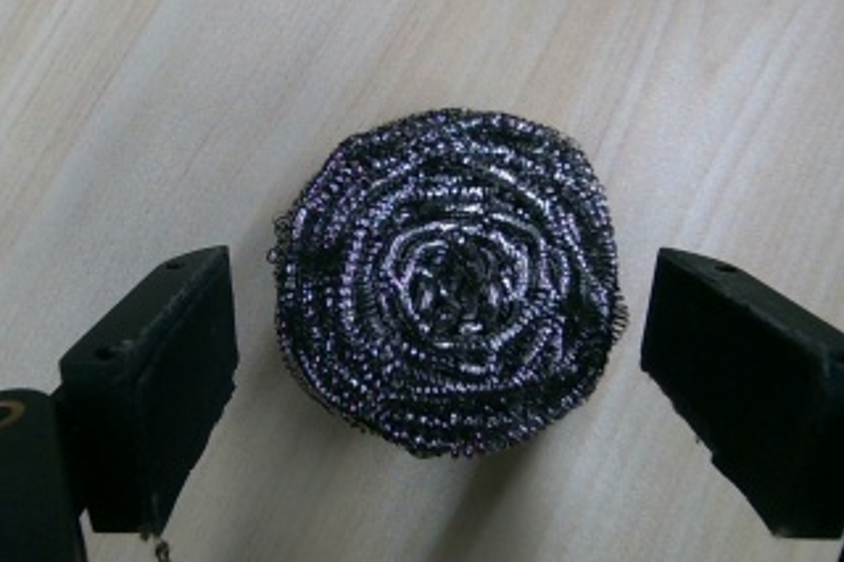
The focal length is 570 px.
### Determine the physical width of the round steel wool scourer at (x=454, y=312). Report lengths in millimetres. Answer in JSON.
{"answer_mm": 54}

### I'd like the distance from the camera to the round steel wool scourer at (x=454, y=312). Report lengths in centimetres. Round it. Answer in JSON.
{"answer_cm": 8}

